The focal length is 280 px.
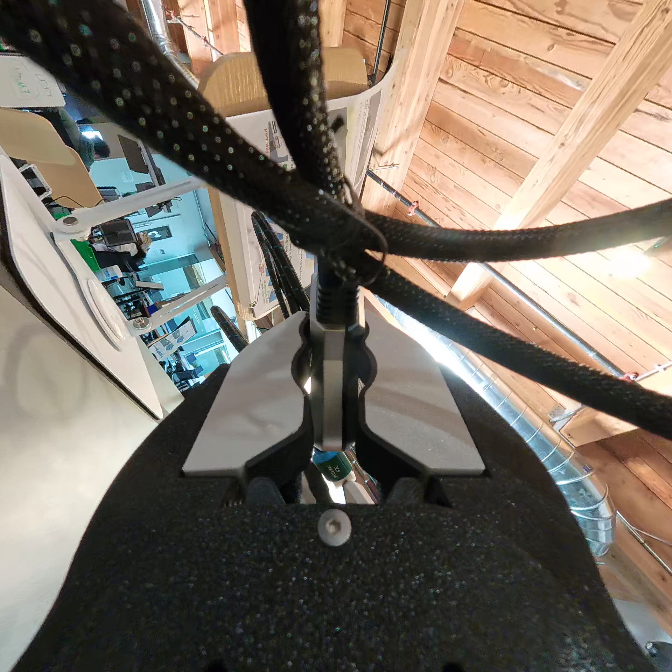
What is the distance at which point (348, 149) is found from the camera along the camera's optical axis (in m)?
0.385

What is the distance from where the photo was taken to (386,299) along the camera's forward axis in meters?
0.078

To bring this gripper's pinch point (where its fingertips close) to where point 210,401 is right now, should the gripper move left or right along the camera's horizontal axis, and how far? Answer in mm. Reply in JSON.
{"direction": "left", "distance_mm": 35}

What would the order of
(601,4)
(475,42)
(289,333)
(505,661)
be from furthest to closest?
(475,42)
(601,4)
(289,333)
(505,661)

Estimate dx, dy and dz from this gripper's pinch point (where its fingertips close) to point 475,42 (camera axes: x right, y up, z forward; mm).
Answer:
(914, 1910, 1698)

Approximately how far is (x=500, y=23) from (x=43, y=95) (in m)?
2.755

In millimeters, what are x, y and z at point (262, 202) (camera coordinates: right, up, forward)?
(-14, 26, 55)

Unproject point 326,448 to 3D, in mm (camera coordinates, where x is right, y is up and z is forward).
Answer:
(-4, -43, 109)

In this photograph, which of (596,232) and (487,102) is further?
(487,102)

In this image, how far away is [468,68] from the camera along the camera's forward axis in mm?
1929

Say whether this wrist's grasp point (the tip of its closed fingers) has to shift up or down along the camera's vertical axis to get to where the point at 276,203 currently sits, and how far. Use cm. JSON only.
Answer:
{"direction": "up", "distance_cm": 1.7}

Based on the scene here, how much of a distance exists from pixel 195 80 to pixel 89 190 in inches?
185.91

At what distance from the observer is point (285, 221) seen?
0.060m

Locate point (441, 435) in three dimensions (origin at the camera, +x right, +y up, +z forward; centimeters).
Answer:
(2.6, -2.5, 7.0)

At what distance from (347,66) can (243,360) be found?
376mm

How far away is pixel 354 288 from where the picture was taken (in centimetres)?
8.8

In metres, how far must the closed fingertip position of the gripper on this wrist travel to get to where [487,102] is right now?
2.585

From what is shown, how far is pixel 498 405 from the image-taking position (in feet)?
6.048

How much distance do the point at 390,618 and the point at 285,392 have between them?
54 mm

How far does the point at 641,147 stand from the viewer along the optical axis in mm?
1444

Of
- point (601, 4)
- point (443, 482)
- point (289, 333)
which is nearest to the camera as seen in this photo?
point (443, 482)

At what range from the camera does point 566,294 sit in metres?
1.968

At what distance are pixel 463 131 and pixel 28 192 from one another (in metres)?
2.642

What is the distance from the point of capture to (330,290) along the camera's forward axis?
87mm

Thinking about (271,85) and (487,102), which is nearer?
(271,85)

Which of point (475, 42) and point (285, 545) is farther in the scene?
point (475, 42)

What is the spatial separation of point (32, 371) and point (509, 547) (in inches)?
7.48
